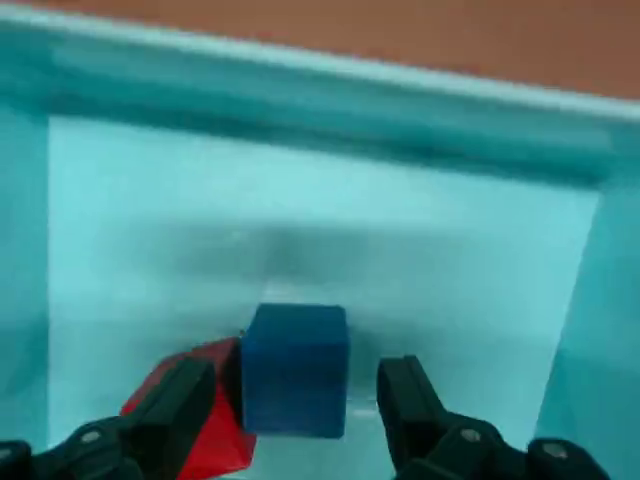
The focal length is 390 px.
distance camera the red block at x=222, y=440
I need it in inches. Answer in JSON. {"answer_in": 7.0}
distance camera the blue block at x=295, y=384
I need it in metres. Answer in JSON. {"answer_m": 0.175}
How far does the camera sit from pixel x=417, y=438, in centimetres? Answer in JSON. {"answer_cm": 10.2}
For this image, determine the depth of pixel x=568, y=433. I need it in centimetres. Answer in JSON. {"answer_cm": 21.3}
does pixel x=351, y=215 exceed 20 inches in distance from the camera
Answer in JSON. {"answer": false}
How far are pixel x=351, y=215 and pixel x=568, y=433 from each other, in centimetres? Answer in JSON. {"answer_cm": 17.1}
